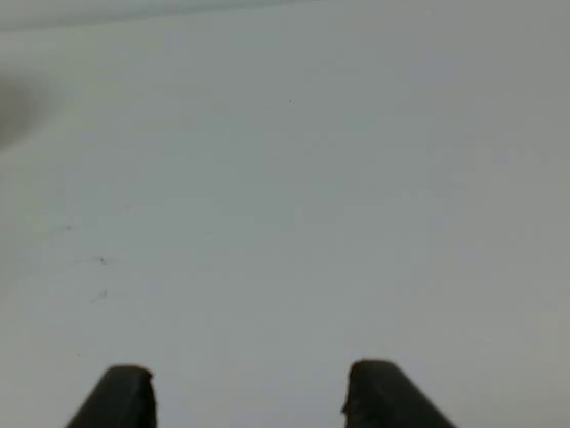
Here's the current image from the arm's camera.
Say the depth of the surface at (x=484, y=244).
~14.3in
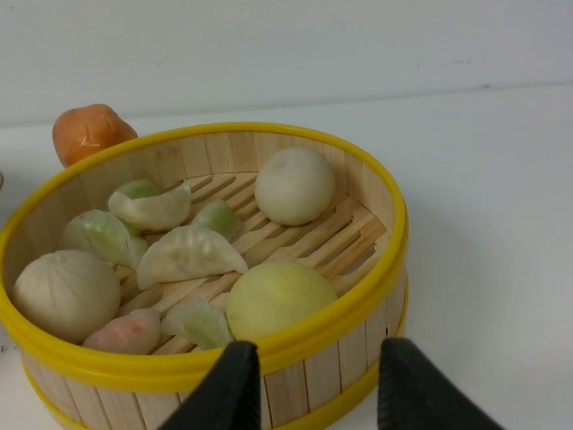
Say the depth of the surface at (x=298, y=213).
~14.0in
